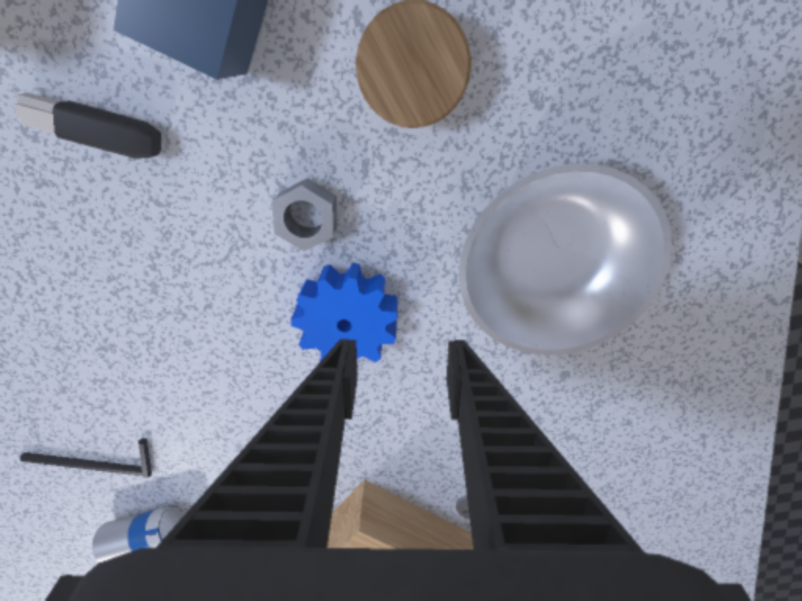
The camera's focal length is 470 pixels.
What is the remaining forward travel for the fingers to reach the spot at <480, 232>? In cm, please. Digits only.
6.0
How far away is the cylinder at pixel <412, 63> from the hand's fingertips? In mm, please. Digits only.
104
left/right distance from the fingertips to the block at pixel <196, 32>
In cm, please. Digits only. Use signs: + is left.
6.7
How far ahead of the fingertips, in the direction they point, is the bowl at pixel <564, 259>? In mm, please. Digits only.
74
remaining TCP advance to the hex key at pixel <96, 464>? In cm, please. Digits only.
7.5
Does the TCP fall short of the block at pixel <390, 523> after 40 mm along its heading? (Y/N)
Y
